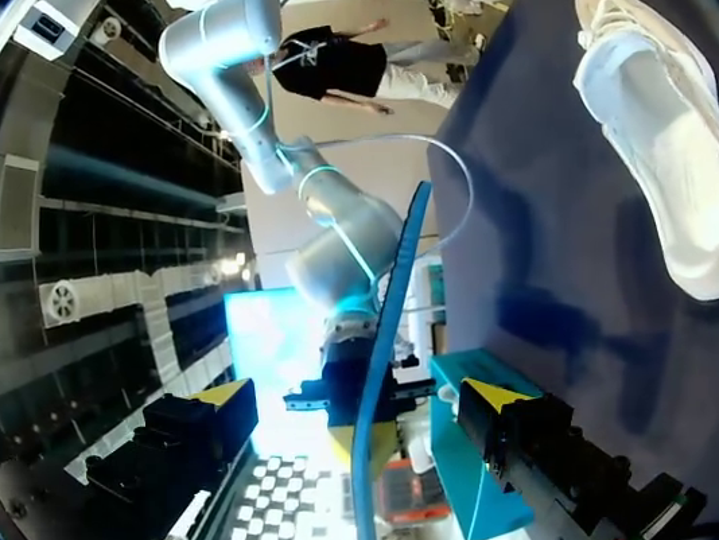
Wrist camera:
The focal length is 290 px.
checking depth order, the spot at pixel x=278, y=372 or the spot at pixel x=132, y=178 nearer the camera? spot at pixel x=278, y=372
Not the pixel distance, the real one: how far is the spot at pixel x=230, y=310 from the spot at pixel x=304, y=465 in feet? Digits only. 21
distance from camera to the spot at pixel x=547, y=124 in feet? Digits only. 1
